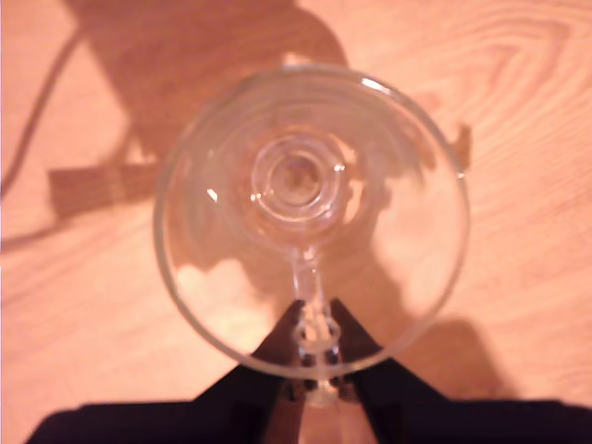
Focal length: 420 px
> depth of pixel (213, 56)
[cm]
I'd estimate 17.8 centimetres.
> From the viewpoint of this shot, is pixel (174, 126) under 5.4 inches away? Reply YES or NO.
NO.
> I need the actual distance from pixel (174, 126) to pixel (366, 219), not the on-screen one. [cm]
roughly 9.6 centimetres
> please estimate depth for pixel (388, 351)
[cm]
Somewhere near 21.5 centimetres.
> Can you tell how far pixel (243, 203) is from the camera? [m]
Around 0.191 metres.
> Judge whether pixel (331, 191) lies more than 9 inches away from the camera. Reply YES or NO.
NO.
